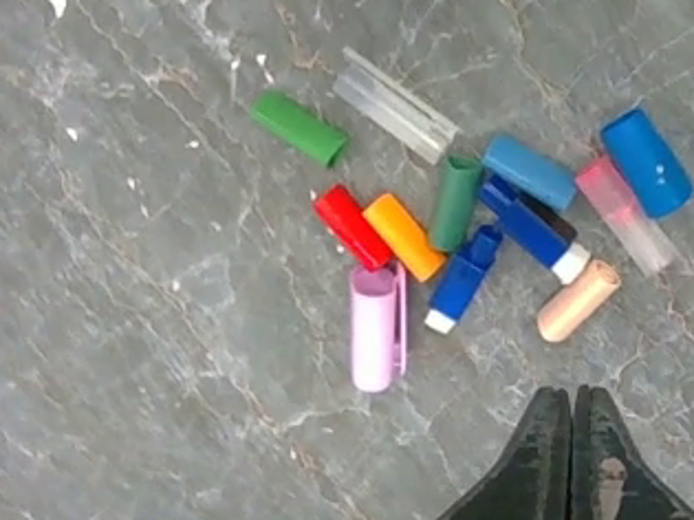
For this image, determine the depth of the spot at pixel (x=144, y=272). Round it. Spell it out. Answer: thirty-nine centimetres
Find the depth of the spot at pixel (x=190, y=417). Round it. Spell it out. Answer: forty-one centimetres
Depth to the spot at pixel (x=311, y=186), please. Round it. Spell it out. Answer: thirty-four centimetres
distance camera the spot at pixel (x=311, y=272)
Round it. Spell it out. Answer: thirty-five centimetres
